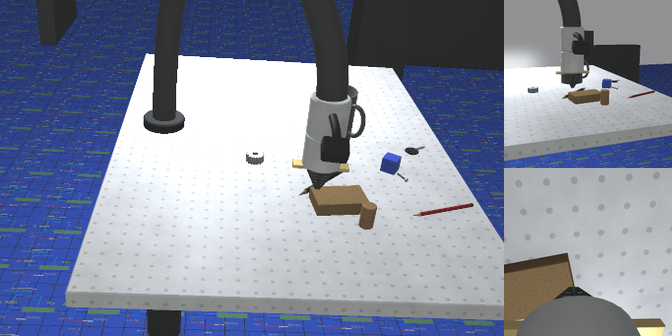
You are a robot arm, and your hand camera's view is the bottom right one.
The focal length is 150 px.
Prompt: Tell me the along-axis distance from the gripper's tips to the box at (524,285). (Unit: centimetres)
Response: 2.3 centimeters

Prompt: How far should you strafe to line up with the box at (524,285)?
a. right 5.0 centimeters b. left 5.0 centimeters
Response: b

